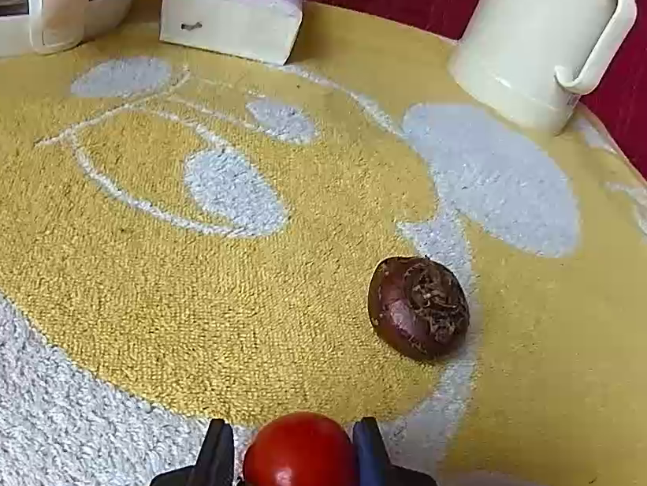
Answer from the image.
Question: For the tissue box at <250, 20> and the red tomato at <299, 484>, which is farther from the camera?
Answer: the tissue box

Question: Check whether the width of the dark wrinkled fruit at <417, 305> is under 2 cm.
Answer: no

Question: At what distance from the camera does the cream thermos flask at <548, 24> appear?
Answer: about 30 cm

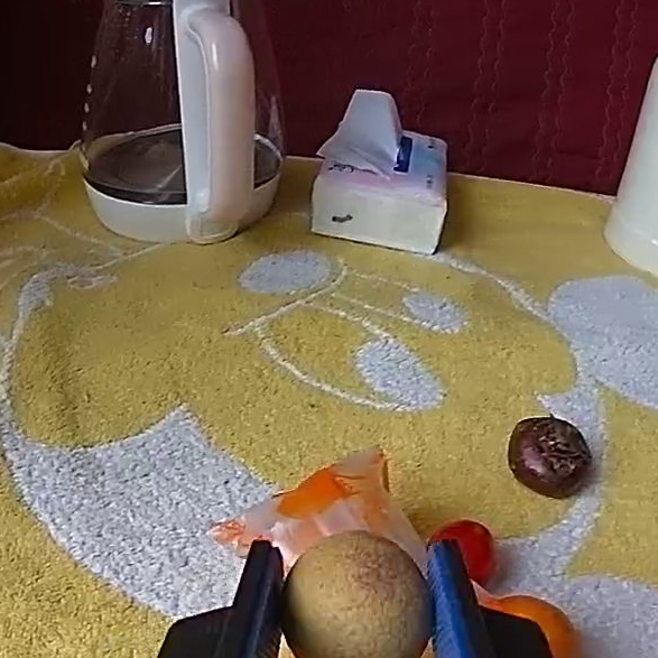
Question: For the round brown fruit at <358, 598> and the dark wrinkled fruit at <550, 456>, which is farther from the camera?
Answer: the dark wrinkled fruit

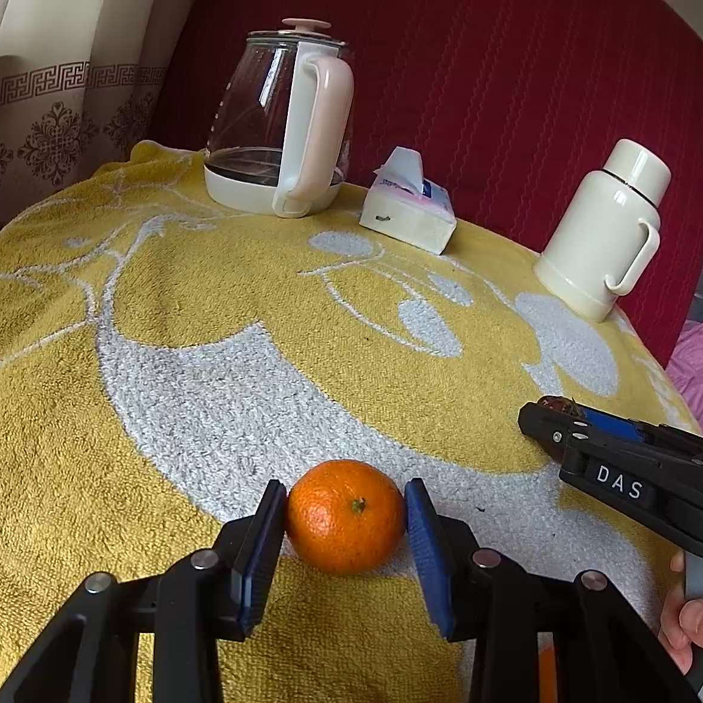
Question: For the yellow towel at <144, 352> and the orange at <347, 508>, which is farther from the camera?
Answer: the yellow towel

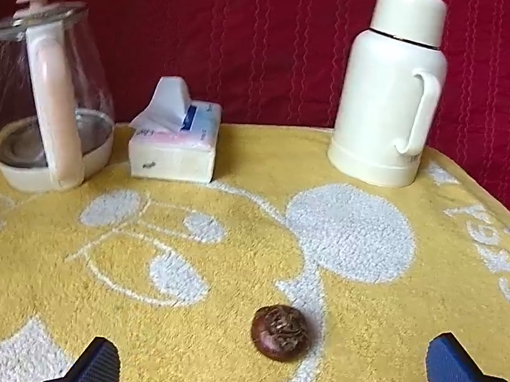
Question: For the dark wrinkled fruit at <281, 337> and the cream thermos flask at <396, 71>, which is farther from the camera?
Answer: the cream thermos flask

